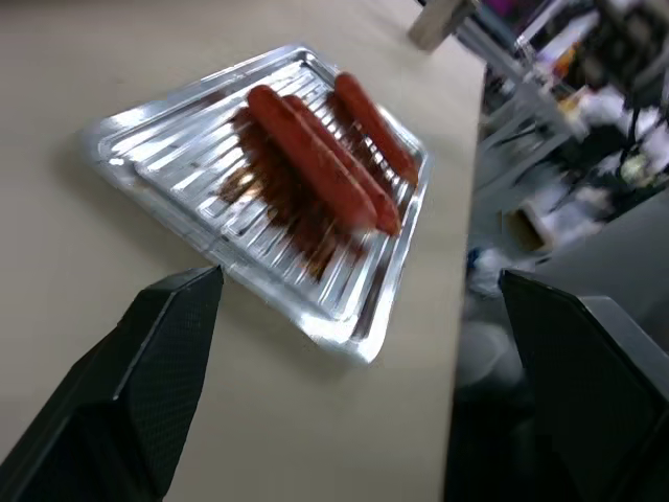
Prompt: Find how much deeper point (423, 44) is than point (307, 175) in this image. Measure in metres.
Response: 0.330

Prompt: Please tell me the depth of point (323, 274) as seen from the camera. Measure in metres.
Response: 0.191

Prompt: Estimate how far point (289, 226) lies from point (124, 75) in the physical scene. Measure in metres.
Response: 0.101

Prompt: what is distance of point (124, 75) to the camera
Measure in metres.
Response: 0.186

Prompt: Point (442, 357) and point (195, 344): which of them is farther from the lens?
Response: point (442, 357)

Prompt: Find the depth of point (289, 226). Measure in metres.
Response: 0.197

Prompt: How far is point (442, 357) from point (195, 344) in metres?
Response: 0.149

